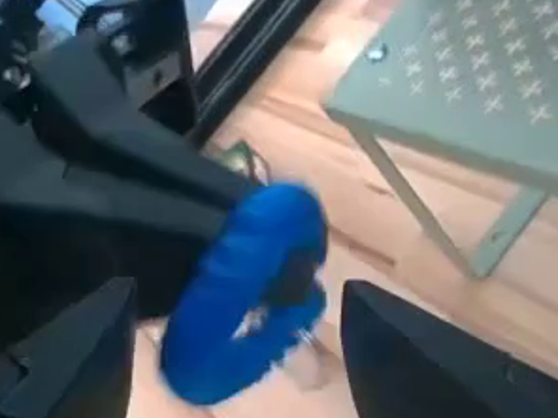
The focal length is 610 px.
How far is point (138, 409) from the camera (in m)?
0.44
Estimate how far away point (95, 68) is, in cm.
14.8
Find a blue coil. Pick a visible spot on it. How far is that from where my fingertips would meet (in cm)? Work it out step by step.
Where the fingertips would meet: pixel (252, 302), depth ≈ 10.9 cm
Blue coil: pixel (244, 292), depth ≈ 11.0 cm
Forward = object depth - fingertip depth = 11.0 - 10.9 = 0.1 cm
Right of the fingertips ≈ -0.1 cm
Down from the fingertips ≈ -0.1 cm
Distance = √(forward² + right² + down²) = √(0.1² + (-0.1)² + (-0.1)²) = 0.2 cm
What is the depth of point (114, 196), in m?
0.12
